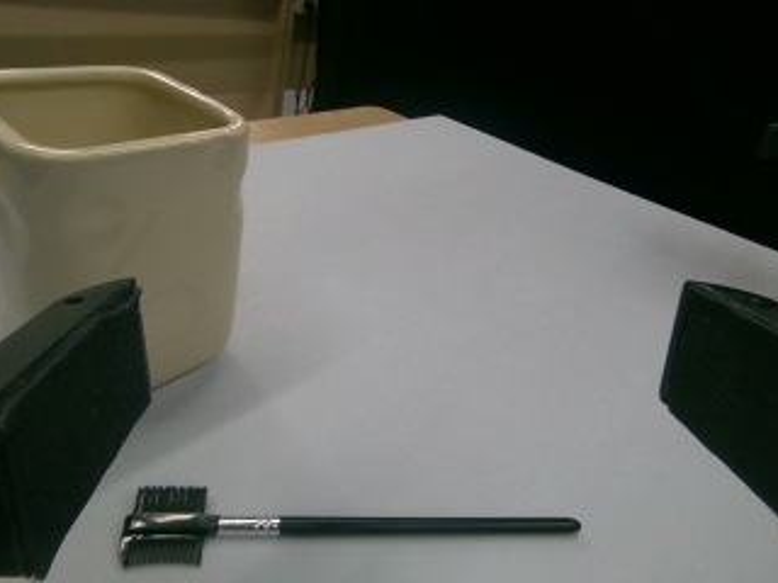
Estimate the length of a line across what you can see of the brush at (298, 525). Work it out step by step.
Real size ≈ 16.5 cm
Opposite edges: (125, 525), (579, 525)
Apparent size = 579 - 125 = 454 px
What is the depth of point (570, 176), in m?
0.556
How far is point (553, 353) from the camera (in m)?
0.297
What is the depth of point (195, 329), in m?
0.215
